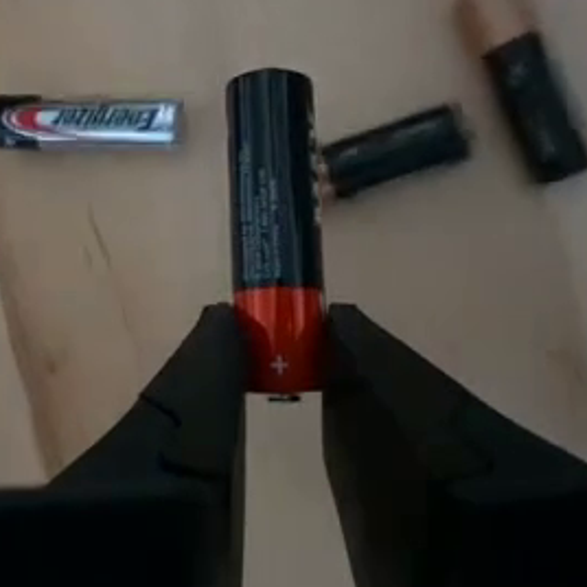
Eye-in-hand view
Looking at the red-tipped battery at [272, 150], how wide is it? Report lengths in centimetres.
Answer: Close to 1.3 centimetres.
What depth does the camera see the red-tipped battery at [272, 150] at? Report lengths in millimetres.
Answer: I'd say 108 millimetres.
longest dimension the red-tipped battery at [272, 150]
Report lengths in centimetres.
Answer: 4.9 centimetres or so.
